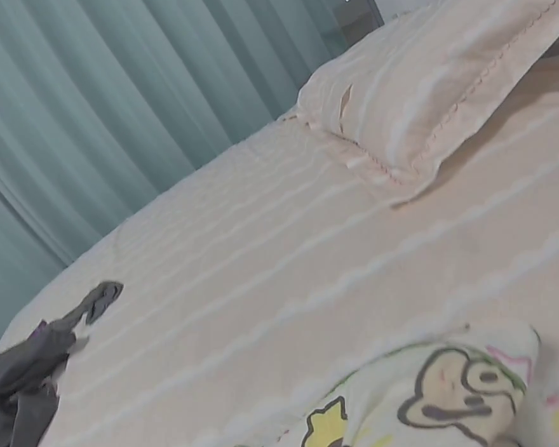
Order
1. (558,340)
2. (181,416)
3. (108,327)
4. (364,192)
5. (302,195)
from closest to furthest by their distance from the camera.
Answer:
(558,340) → (181,416) → (364,192) → (302,195) → (108,327)

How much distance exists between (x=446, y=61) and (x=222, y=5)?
1.247m

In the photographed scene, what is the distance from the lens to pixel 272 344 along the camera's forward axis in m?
0.245

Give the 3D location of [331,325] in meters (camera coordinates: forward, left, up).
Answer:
(0.226, -0.036, -0.073)

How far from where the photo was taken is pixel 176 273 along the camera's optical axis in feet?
1.575

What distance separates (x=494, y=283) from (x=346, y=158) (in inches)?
11.90

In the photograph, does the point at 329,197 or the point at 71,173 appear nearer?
the point at 329,197

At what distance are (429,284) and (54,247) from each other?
183.6 centimetres

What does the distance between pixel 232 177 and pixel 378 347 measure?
0.612 m

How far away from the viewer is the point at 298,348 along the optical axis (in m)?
0.227

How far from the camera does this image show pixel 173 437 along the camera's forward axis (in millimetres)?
225

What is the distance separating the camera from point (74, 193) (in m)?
1.469

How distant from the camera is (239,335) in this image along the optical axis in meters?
0.278

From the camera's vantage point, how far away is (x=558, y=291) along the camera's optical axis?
0.144 meters

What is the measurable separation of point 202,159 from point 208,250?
108.1cm

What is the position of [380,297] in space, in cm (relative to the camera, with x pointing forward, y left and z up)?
(22.1, -7.1, -5.2)

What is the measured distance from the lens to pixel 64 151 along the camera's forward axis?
1.393m

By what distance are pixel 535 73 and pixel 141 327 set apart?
0.650m

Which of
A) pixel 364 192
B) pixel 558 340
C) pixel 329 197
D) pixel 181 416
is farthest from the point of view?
pixel 329 197

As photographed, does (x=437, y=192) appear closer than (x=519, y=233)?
No

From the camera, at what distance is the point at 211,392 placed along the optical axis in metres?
0.242

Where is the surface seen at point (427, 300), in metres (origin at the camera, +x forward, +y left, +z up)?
(0.196, -0.096, -0.050)

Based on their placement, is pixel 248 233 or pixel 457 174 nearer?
pixel 457 174
